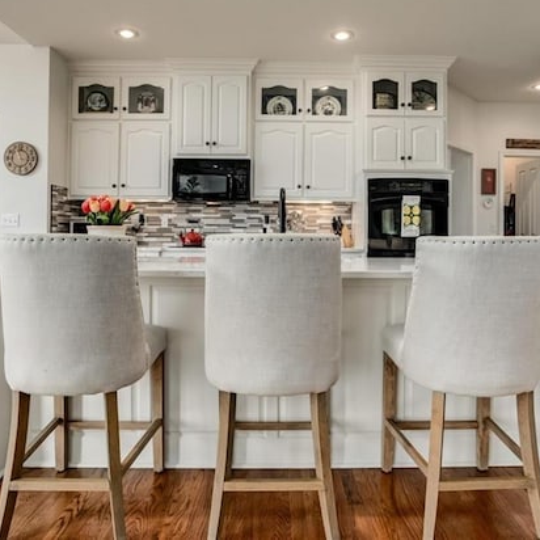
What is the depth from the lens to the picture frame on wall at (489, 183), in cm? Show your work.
Edges: (488, 168), (488, 195)
Real span parallel to the image plane ≈ 30.8 cm
Span in the image = 195 - 168 = 27 px
Focal length ≈ 480 px
Depth = focal length × real span / span in the image = 480 × 30.8 / 27 = 547.6 cm
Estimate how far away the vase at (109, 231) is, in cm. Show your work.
Edges: (87, 230), (127, 230)
Real span parallel to the image plane ≈ 17.9 cm
Span in the image = 127 - 87 = 40 px
Depth = focal length × real span / span in the image = 480 × 17.9 / 40 = 214.8 cm
